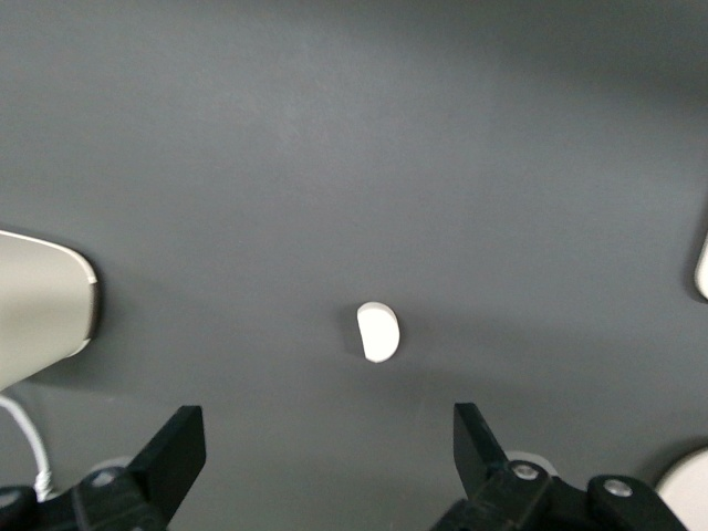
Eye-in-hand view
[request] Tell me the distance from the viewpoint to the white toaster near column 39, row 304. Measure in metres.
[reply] 0.411
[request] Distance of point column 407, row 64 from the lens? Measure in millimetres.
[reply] 453
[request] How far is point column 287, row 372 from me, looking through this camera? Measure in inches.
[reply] 20.4
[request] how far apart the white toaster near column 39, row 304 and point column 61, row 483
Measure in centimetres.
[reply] 29.5
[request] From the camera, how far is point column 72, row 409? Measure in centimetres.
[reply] 53.6
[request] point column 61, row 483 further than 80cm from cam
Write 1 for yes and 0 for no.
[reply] 0
